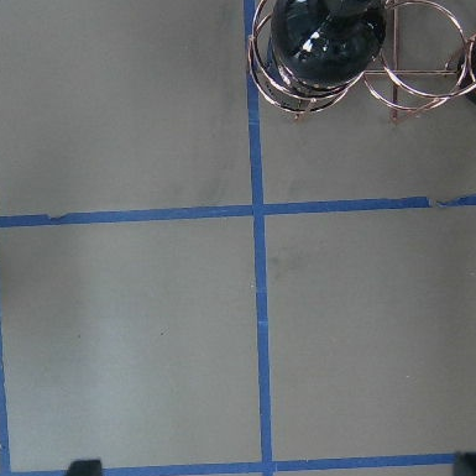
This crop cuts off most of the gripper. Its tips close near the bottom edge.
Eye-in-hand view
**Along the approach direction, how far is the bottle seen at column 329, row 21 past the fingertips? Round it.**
17cm

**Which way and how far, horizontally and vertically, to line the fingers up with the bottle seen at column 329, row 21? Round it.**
4cm right, 17cm up

